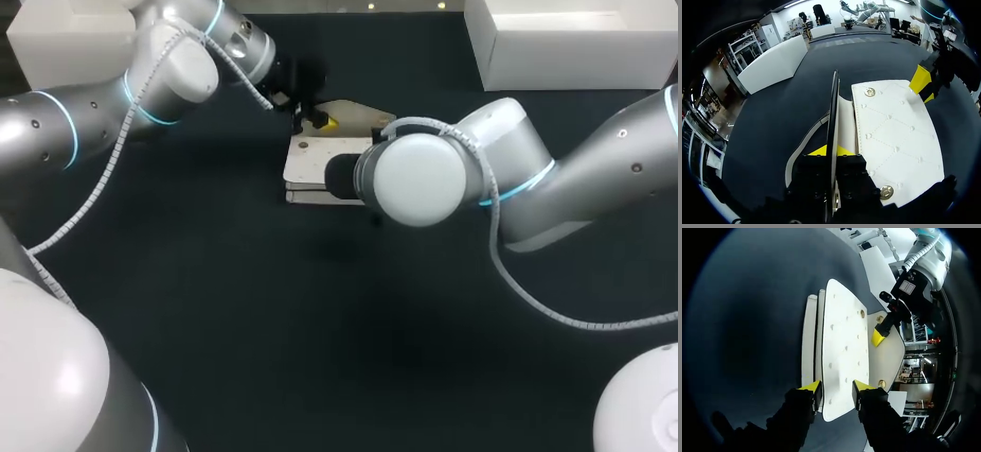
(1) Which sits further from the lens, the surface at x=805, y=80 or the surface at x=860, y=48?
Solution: the surface at x=860, y=48
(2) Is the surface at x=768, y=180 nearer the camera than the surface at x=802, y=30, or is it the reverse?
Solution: the surface at x=768, y=180
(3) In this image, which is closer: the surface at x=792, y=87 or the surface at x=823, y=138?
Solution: the surface at x=823, y=138
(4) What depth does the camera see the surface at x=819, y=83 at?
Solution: 312 mm
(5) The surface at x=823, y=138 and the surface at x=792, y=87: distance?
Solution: 237 mm
